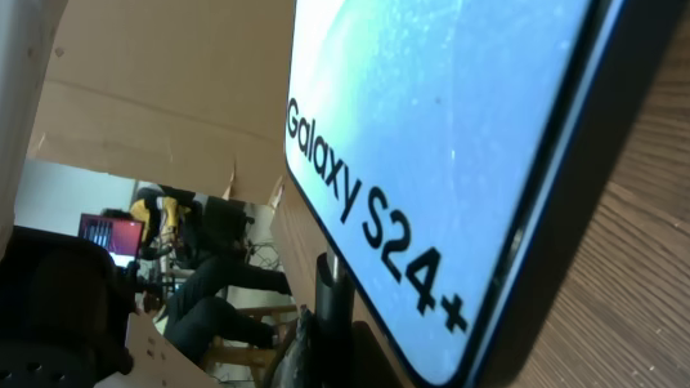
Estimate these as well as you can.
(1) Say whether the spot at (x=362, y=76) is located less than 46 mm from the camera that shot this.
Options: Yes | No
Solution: No
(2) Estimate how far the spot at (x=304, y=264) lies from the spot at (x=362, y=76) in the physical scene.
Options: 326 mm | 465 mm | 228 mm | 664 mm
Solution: 664 mm
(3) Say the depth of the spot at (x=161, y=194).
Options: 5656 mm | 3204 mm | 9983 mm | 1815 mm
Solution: 3204 mm
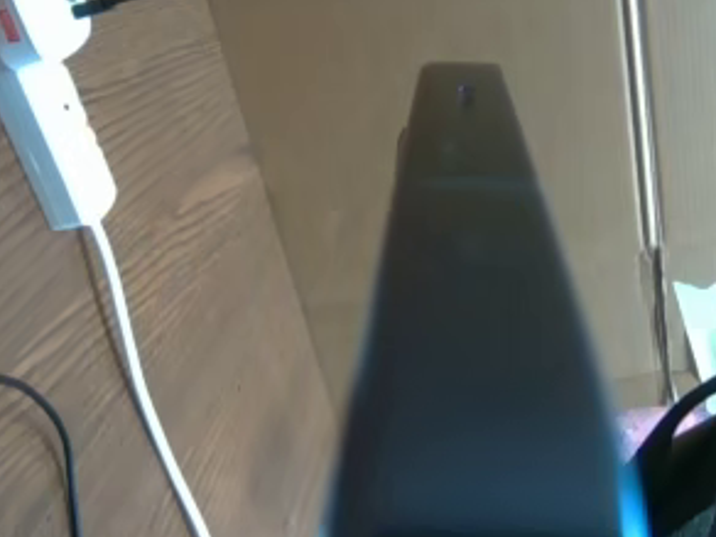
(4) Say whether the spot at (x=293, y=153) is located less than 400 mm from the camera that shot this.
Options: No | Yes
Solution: No
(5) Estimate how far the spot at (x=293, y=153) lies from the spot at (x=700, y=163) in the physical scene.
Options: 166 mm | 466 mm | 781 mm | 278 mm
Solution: 466 mm
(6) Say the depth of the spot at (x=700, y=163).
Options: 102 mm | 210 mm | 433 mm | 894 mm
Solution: 894 mm
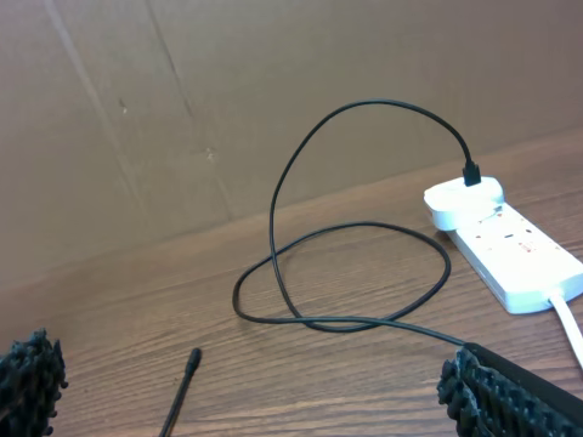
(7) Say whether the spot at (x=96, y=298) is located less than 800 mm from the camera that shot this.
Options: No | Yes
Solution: Yes
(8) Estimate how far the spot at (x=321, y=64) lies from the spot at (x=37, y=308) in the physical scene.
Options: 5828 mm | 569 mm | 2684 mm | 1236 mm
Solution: 569 mm
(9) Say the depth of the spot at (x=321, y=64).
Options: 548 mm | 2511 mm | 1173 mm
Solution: 548 mm
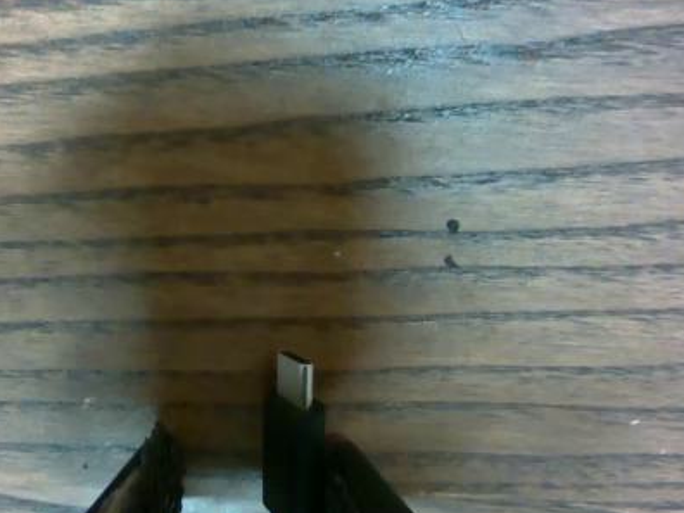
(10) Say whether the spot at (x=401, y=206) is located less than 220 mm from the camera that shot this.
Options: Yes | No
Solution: Yes
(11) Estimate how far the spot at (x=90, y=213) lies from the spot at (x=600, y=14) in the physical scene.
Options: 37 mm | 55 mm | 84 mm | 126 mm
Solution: 84 mm
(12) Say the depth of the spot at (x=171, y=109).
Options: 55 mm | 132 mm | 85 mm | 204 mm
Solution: 85 mm
